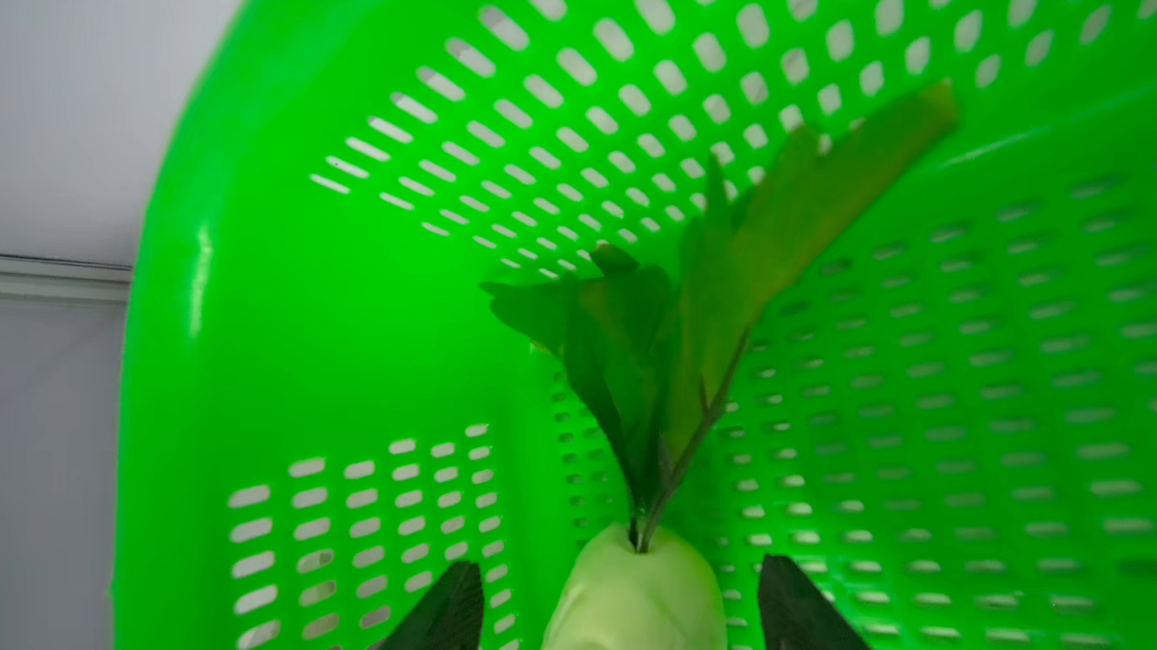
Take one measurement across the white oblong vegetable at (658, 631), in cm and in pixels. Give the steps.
Actual size ≈ 4.2 cm
Opposite edges: (546, 631), (725, 631)
Size in pixels = 725 - 546 = 179 px
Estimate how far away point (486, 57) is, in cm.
7.1
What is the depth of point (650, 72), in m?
0.077
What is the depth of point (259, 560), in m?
0.105
